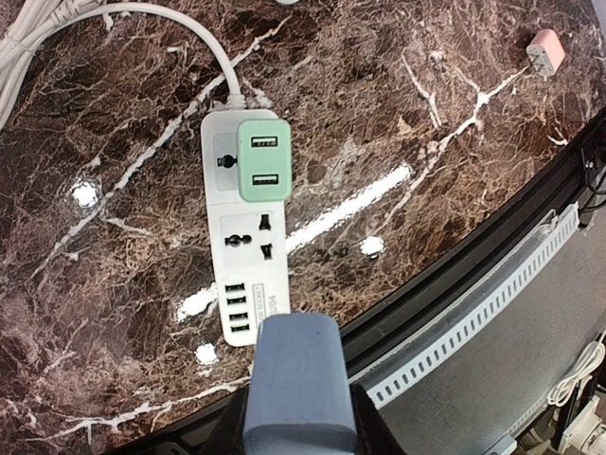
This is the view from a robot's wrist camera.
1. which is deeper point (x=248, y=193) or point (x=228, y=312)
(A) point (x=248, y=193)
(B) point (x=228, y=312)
(B) point (x=228, y=312)
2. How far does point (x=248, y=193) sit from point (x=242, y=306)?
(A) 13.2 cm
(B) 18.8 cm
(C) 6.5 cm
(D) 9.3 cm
(D) 9.3 cm
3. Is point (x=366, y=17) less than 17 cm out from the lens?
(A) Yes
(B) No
(B) No
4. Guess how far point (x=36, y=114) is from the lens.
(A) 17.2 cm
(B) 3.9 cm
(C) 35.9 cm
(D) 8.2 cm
(A) 17.2 cm
